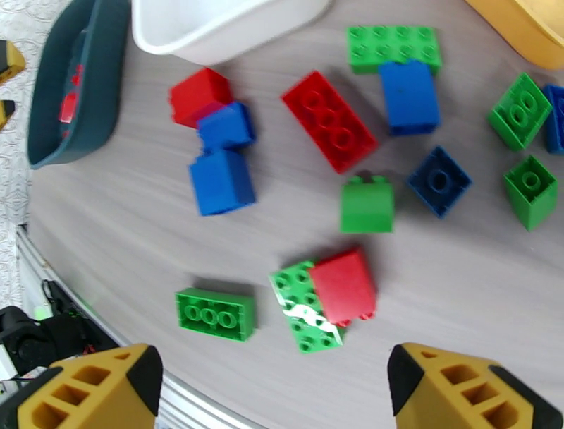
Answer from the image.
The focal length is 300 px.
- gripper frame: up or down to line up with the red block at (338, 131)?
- up
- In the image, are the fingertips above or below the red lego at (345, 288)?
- below
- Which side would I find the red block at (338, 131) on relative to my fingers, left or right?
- right
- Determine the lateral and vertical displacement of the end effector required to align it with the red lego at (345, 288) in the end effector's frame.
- 3.6 centimetres right and 2.9 centimetres down
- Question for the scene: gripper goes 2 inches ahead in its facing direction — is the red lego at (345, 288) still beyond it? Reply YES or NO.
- YES
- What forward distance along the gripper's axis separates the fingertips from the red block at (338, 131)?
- 12.1 centimetres
